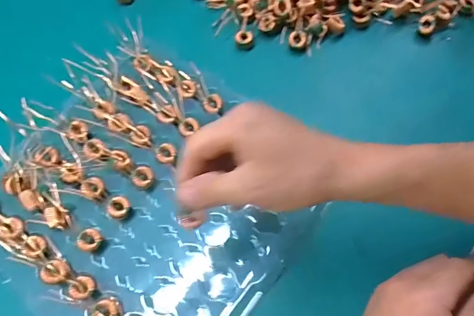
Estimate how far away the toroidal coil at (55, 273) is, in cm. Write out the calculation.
Edges: (38, 271), (72, 271)
True size ≈ 3.0 cm
Apparent size = 72 - 38 = 34 px
Focal length ≈ 360 px
Depth = focal length · true size / apparent size = 360 · 3.0 / 34 = 31.8 cm
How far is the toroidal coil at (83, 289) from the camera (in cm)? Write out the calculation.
Edges: (66, 289), (96, 289)
True size ≈ 2.6 cm
Apparent size = 96 - 66 = 30 px
Depth = focal length · true size / apparent size = 360 · 2.6 / 30 = 31.2 cm
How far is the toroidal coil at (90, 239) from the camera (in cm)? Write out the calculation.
Edges: (76, 240), (105, 240)
True size ≈ 2.7 cm
Apparent size = 105 - 76 = 29 px
Depth = focal length · true size / apparent size = 360 · 2.7 / 29 = 33.5 cm
